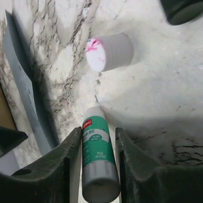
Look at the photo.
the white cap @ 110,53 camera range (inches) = 4.3
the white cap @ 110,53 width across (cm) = 1.9
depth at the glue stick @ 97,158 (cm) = 10.9
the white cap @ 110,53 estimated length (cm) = 2.8
